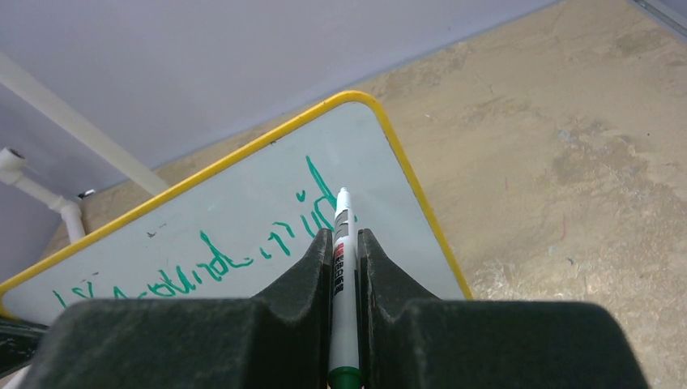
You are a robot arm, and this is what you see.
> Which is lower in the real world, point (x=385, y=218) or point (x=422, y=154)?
It's point (x=422, y=154).
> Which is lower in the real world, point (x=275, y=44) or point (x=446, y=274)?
It's point (x=446, y=274).
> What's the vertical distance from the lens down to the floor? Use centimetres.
The camera is at 31.9 centimetres.
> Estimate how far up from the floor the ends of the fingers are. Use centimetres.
The tips are 19.9 centimetres up.
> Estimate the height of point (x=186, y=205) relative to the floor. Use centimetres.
Its height is 20.2 centimetres.
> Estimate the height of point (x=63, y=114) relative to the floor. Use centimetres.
Its height is 22.6 centimetres.
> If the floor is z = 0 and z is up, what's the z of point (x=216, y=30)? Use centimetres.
It's 16.3 centimetres up.
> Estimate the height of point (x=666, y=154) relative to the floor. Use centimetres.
Its height is 0.0 centimetres.
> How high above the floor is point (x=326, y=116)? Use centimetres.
It's 20.7 centimetres up.
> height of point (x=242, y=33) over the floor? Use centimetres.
It's 14.1 centimetres up.
